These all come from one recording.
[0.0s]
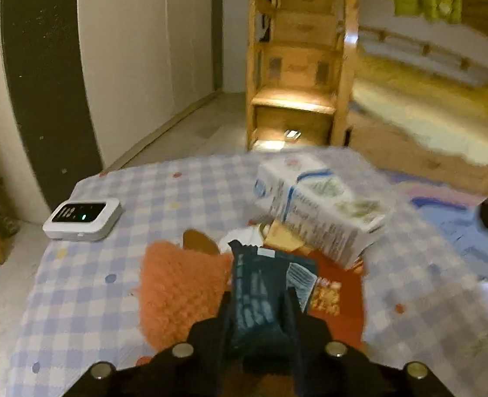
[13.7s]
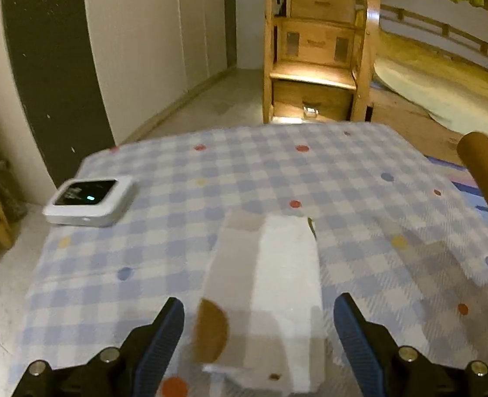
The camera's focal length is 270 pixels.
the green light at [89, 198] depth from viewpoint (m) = 0.21
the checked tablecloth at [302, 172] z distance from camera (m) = 0.25
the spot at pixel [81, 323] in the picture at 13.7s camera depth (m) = 0.14
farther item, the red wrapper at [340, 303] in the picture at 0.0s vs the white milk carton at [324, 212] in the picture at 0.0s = white milk carton
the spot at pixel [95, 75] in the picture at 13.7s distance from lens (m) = 0.90
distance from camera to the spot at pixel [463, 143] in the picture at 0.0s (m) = 0.99
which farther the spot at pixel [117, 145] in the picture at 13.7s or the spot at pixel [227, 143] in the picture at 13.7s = spot at pixel [117, 145] in the picture at 13.7s
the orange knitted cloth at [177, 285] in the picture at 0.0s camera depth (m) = 0.13
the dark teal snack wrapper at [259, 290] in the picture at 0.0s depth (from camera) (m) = 0.11
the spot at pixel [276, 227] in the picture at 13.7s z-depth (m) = 0.19
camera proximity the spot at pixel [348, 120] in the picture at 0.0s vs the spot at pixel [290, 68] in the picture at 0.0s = spot at pixel [348, 120] in the picture at 0.0s
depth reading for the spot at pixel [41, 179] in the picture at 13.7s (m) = 0.82
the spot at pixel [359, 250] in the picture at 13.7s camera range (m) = 0.17
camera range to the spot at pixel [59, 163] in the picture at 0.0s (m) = 0.88
